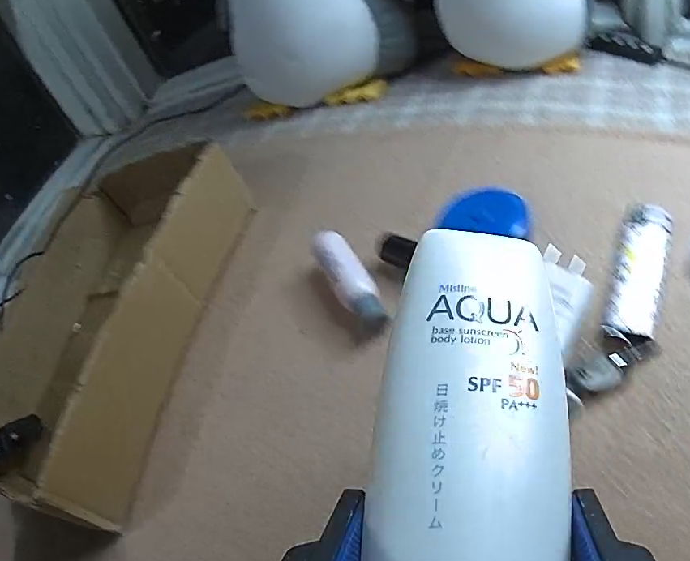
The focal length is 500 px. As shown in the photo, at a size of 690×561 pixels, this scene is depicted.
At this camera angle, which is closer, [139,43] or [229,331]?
[229,331]

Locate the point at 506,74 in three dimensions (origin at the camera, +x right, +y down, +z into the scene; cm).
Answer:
(12.4, -17.9, 38.2)

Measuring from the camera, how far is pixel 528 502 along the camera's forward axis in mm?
87

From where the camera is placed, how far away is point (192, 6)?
59.4 centimetres

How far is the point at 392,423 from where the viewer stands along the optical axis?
0.341 ft

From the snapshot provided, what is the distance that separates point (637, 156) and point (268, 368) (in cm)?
25.2

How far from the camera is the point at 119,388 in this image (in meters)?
0.25

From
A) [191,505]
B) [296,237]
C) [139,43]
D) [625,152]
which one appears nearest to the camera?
[191,505]

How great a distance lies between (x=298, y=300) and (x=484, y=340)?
0.636 feet

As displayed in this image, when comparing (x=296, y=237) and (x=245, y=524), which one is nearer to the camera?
(x=245, y=524)

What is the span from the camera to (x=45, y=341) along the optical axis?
363mm

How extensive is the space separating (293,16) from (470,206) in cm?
25.1

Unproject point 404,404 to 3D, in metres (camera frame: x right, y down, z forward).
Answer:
(0.012, 0.027, 0.104)

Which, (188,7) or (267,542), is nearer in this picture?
(267,542)

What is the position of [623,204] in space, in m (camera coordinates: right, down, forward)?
(0.149, -0.047, 0.243)

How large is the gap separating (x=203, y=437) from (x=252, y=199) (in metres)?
0.18

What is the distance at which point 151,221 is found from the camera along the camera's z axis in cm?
43.5

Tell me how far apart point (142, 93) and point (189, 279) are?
1.795 feet

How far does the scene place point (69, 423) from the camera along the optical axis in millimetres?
218

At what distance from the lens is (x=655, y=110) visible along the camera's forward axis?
28.8 centimetres

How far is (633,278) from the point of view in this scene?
0.20 m

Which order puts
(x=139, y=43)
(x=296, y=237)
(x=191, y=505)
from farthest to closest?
(x=139, y=43) → (x=296, y=237) → (x=191, y=505)

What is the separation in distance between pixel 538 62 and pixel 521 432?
35.3cm
